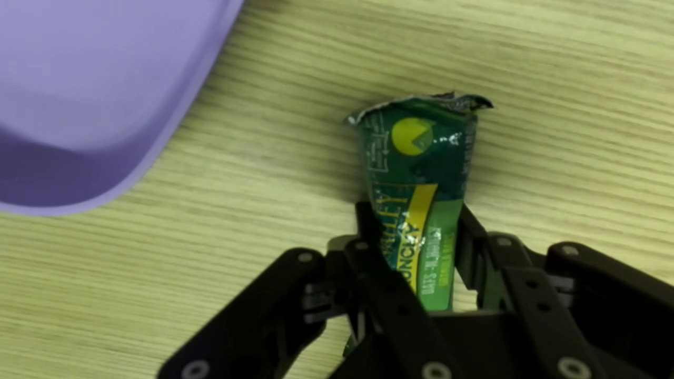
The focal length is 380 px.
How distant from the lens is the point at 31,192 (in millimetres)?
147

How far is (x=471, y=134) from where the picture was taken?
5.02 inches

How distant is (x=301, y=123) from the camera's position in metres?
0.16

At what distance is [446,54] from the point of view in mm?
144

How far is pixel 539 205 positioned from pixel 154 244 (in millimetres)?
178

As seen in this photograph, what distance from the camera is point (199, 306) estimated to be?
199mm

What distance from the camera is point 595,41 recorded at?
139 mm

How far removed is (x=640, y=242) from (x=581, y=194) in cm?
3.9

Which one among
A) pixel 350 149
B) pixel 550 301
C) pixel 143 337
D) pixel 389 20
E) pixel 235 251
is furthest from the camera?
pixel 143 337

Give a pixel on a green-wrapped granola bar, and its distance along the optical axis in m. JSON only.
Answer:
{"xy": [421, 142], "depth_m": 0.125}

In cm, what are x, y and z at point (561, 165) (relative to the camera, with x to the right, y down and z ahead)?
(9.1, -0.8, 15.9)

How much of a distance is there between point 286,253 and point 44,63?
4.87 inches

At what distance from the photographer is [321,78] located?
150 millimetres

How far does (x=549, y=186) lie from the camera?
162 millimetres

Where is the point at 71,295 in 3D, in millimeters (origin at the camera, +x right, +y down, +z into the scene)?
(-140, 58, 200)

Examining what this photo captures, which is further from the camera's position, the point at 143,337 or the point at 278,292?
the point at 143,337

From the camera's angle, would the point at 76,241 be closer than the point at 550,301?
No

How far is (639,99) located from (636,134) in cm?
1.4
